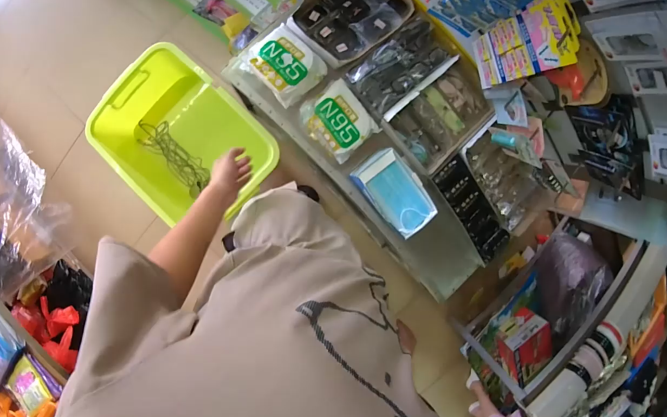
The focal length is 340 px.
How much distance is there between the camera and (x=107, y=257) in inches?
11.57

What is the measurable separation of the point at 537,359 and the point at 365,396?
6.099 feet

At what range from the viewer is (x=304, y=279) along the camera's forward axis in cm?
40.1

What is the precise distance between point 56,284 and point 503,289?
234.7 centimetres

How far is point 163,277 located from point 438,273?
26.72 inches

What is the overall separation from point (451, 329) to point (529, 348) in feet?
1.69

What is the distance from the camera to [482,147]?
0.75m

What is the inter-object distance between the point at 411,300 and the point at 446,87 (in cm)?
129.3

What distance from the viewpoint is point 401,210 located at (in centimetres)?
73.7

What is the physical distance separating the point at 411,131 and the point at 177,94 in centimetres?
78.3

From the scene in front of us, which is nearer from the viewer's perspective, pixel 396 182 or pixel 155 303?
pixel 155 303

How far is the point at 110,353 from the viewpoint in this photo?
184 millimetres

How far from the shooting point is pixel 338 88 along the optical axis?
0.66 meters

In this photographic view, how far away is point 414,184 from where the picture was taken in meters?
0.73

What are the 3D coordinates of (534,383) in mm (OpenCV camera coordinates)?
(864, 649, 1045)

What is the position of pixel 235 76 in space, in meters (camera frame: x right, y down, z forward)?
(-0.202, -0.299, 0.682)

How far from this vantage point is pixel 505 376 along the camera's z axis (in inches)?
50.71

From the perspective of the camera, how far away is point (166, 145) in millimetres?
1059

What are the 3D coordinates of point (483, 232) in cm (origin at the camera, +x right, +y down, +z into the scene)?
(38.0, 4.7, 77.8)
